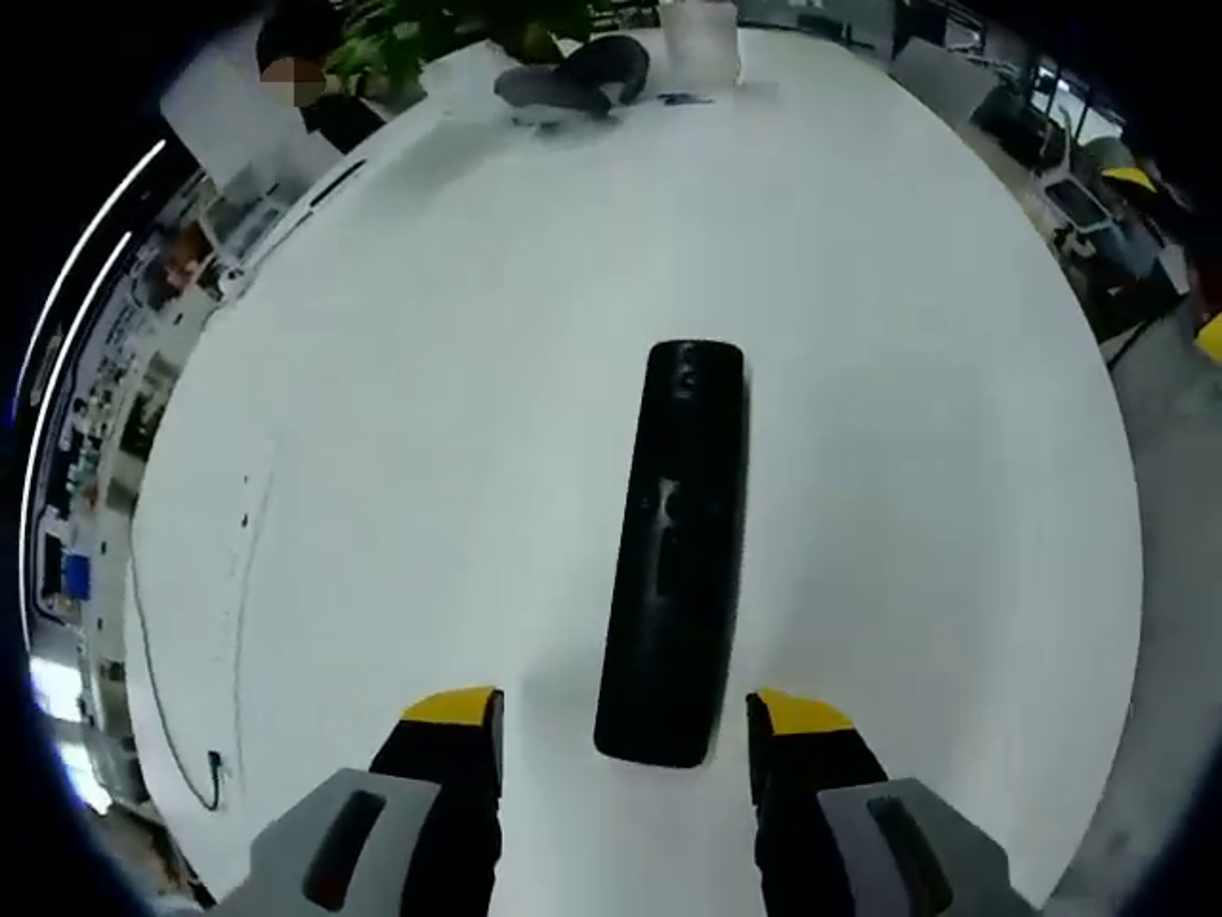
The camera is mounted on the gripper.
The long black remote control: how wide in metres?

around 0.04 m

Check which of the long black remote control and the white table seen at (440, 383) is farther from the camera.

the white table

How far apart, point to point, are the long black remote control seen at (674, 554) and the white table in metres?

around 0.14 m

